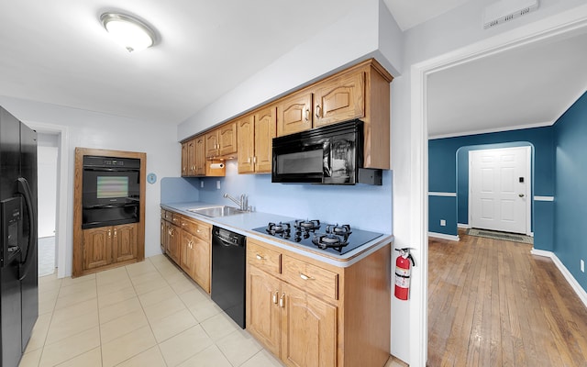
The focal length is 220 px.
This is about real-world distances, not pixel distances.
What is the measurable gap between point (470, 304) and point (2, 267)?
3886 millimetres

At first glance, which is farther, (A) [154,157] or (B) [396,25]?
(A) [154,157]

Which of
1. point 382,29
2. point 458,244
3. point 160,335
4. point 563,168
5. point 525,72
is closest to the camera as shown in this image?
point 382,29

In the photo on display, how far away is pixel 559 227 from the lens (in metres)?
3.49

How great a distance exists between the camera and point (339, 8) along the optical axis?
1427mm

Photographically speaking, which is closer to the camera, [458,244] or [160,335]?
[160,335]

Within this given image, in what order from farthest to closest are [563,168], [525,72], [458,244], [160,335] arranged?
[458,244] > [563,168] > [525,72] > [160,335]

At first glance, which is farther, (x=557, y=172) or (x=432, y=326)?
(x=557, y=172)

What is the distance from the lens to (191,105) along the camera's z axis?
10.3 ft

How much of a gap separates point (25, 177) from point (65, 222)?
192 cm

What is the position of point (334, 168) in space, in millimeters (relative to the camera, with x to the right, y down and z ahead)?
(297, -110, 1596)

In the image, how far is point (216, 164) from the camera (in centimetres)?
343

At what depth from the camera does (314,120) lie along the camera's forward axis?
1.76 meters

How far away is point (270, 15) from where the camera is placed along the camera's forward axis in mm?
1478

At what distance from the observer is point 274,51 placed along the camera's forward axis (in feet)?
6.18

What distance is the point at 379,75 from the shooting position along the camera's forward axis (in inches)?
61.1

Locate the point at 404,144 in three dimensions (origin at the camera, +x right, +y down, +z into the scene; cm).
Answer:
(81, -29, 161)

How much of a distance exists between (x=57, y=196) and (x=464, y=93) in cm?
588

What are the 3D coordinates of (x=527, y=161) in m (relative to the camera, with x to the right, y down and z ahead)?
(5.52, -0.51, 5.17)

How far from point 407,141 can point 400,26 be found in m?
0.83

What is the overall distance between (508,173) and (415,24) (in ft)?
19.7

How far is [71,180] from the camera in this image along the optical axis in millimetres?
3127

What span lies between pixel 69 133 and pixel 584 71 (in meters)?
6.25
